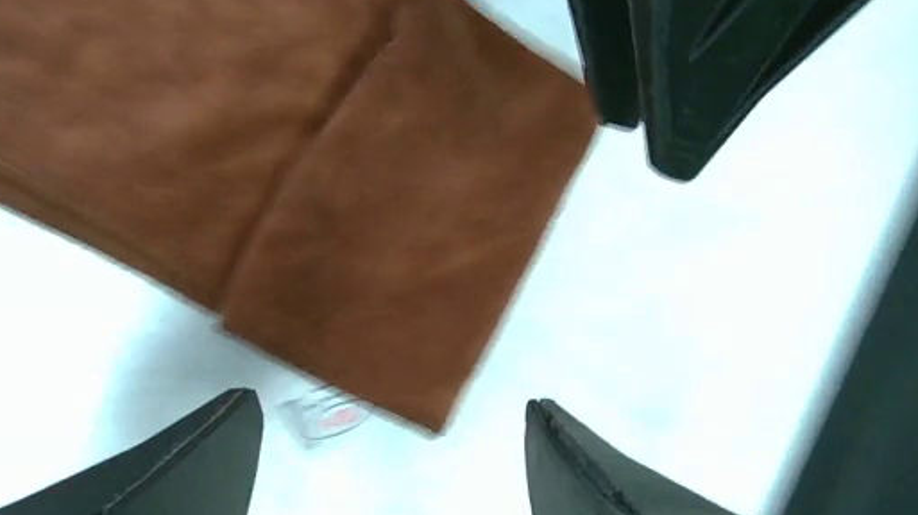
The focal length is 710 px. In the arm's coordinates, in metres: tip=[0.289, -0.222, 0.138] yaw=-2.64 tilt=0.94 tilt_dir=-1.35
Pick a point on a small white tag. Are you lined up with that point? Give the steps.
Small white tag: at (324, 415)
Going straight down, the gripper lands at: (285, 375)
Offset right in the picture ≈ 0.016 m
Offset up in the picture ≈ -0.015 m
Picture right, in the arm's axes = (cos(yaw), sin(yaw)) = (cos(-2.64), sin(-2.64)) = (-0.877, -0.481)
Picture up, in the arm's axes = (-sin(yaw), cos(yaw)) = (0.481, -0.877)
Move = offset right * picture right + offset up * picture up = 0.016 * (-0.877, -0.481) + (-0.015) * (0.481, -0.877) = (-0.021, 0.005) m
New position = tip + move = (0.289, -0.222) + (-0.021, 0.005) = (0.268, -0.217) m
Distance to move = sqrt((-0.021)^2 + 0.005^2) = 0.022 m
Lined up (within 0.02 m)? 0.022 >= 0.02, so no
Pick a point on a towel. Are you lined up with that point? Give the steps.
Towel: at (383, 235)
Going straight down, the gripper lands at: (285, 375)
Offset right in the picture ≈ 0.036 m
Offset up in the picture ≈ 0.055 m
Picture right, in the arm's axes = (cos(yaw), sin(yaw)) = (cos(-2.64), sin(-2.64)) = (-0.877, -0.481)
Picture up, in the arm's axes = (-sin(yaw), cos(yaw)) = (0.481, -0.877)
Move = offset right * picture right + offset up * picture up = 0.036 * (-0.877, -0.481) + 0.055 * (0.481, -0.877) = (-0.005, -0.066) m
New position = tip + move = (0.289, -0.222) + (-0.005, -0.066) = (0.284, -0.288) m
Distance to move = sqrt((-0.005)^2 + (-0.066)^2) = 0.066 m
Lined up (within 0.02 m)? 0.066 >= 0.02, so no
